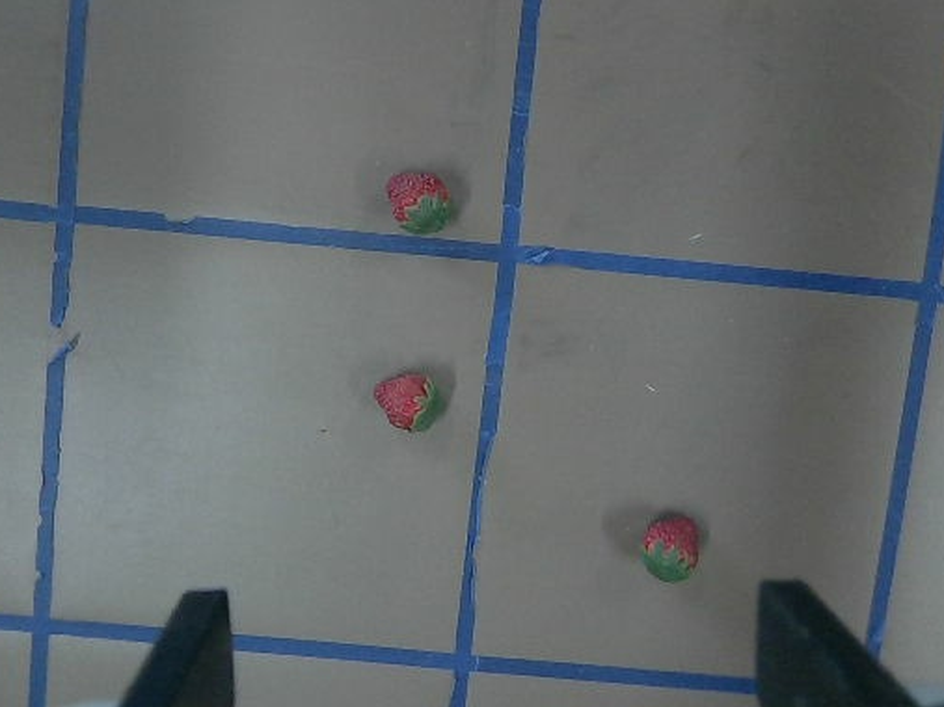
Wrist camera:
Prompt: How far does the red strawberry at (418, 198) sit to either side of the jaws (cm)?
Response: Probably 1.8 centimeters to the left.

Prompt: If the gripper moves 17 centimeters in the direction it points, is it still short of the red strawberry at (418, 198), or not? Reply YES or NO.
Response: YES

